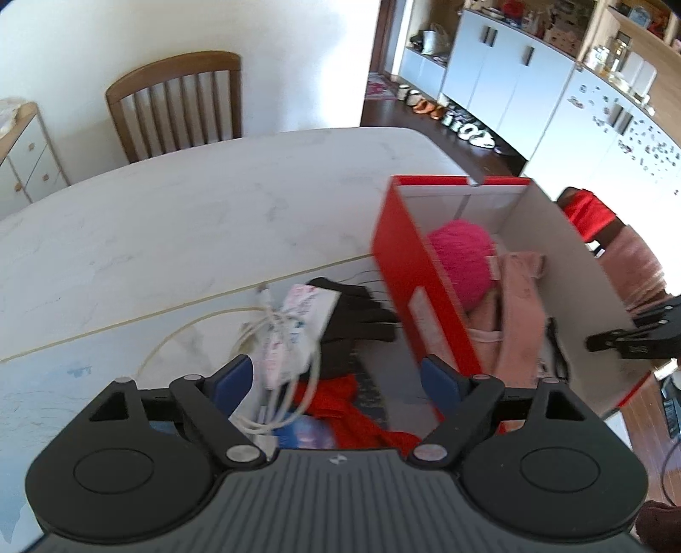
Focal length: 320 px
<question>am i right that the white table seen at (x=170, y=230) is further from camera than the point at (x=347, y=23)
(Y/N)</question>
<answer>N.</answer>
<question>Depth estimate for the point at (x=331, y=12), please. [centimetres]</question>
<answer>The point at (x=331, y=12) sits about 84.4 centimetres away.</answer>
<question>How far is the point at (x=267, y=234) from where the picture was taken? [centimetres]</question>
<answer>The camera is 37.1 centimetres from the point at (x=267, y=234).</answer>
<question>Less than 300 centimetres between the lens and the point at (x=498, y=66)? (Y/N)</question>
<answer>Y.</answer>
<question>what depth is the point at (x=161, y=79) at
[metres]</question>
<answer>That's 0.735 metres.</answer>
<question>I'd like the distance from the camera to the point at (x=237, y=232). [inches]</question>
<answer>About 14.4 inches.</answer>
